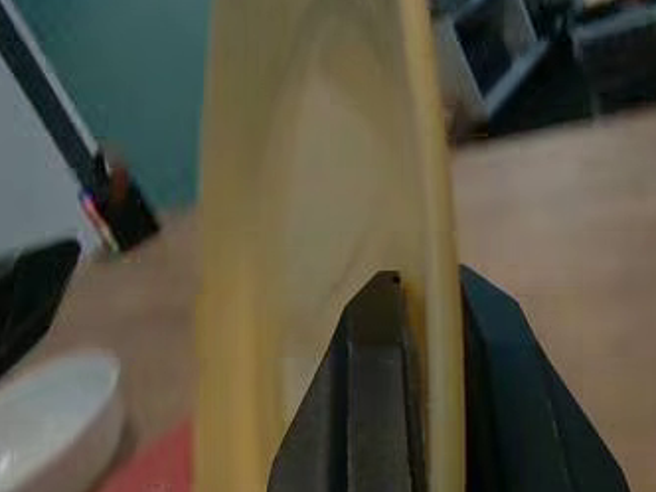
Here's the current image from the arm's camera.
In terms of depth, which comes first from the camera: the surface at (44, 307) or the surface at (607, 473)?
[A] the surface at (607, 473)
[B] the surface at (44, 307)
A
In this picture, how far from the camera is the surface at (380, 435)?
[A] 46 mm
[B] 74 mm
B
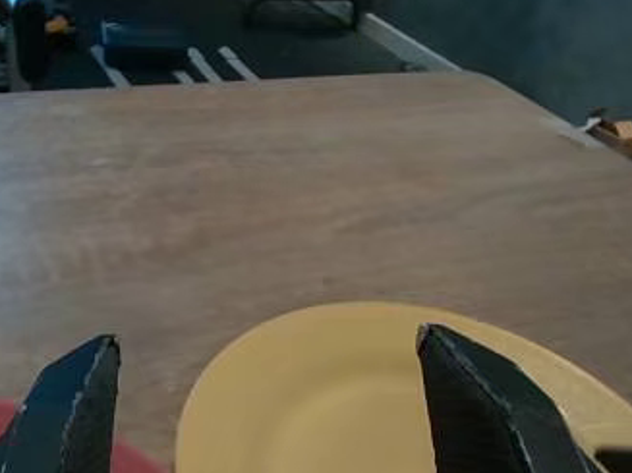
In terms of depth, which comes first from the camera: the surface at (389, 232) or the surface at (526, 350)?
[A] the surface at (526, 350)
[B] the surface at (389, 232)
A
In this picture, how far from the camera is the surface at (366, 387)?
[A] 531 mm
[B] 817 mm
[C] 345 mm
C
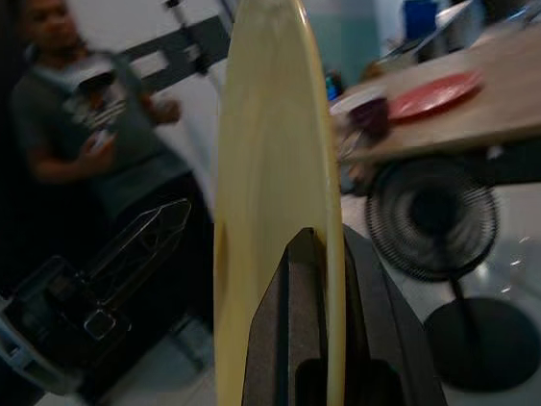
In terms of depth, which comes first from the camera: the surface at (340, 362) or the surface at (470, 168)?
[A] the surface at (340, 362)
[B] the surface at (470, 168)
A
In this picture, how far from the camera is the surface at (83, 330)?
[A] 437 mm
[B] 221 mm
B
